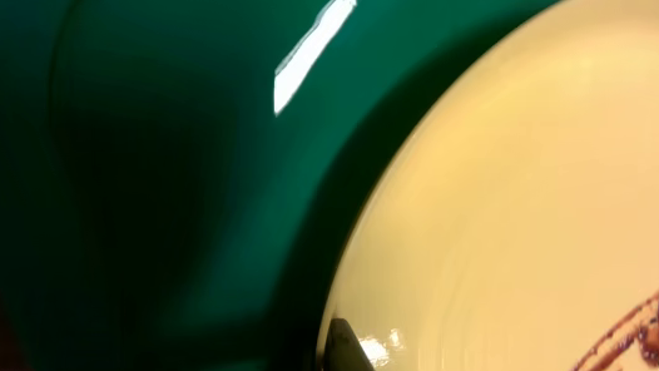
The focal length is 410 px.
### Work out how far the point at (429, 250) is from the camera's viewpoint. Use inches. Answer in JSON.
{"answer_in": 4.0}

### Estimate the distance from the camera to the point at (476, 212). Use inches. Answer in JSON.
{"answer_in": 4.1}

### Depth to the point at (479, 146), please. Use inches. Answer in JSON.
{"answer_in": 3.9}

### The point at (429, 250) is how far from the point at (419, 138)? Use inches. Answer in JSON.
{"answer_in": 1.1}

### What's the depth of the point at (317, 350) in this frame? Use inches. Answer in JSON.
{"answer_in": 3.7}

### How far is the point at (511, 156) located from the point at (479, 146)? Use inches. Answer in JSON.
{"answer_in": 0.4}

